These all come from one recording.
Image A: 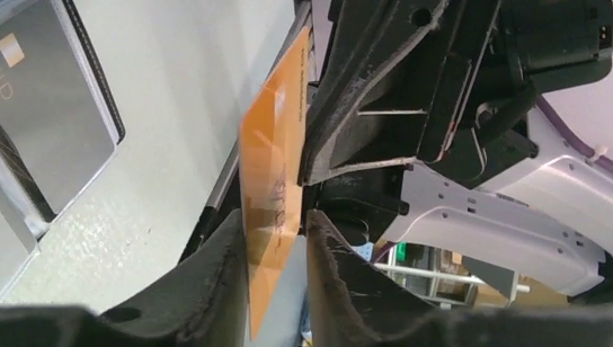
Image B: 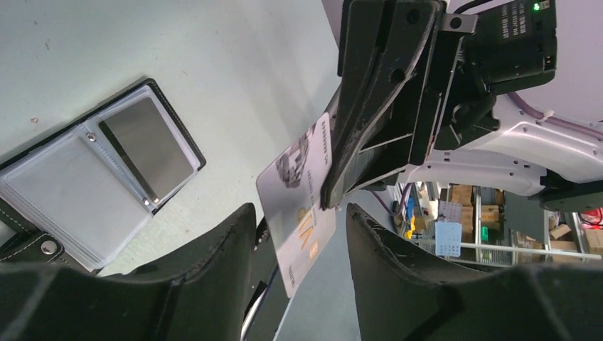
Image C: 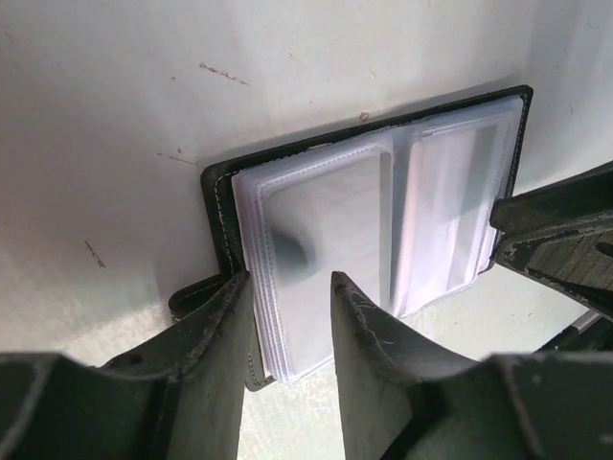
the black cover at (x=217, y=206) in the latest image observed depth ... 5.4 inches
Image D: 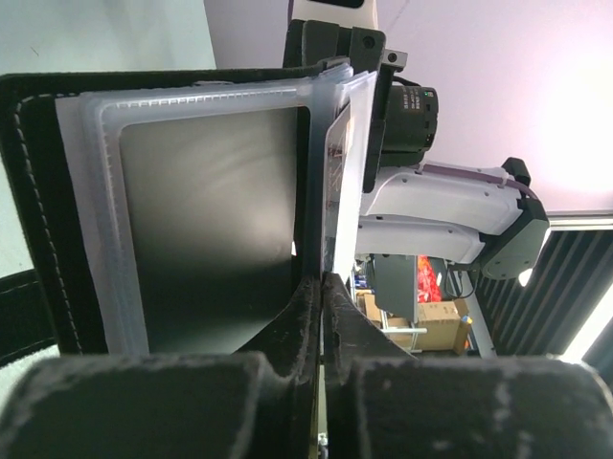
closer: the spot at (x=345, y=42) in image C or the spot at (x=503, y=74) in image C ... the spot at (x=345, y=42) in image C
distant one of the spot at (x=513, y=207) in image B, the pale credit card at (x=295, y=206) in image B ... the spot at (x=513, y=207) in image B
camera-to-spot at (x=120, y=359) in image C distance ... 2.9 inches
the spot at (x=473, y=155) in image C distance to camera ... 7.3 inches
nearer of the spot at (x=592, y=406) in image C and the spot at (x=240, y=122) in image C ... the spot at (x=592, y=406) in image C
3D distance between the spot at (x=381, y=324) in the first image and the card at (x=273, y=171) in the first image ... 2.9 inches
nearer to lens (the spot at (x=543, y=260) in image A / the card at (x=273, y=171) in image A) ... the card at (x=273, y=171) in image A
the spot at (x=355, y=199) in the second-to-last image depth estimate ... 6.2 inches
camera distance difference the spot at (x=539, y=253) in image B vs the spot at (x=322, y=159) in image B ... 133.3 inches
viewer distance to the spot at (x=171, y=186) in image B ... 11.7 inches
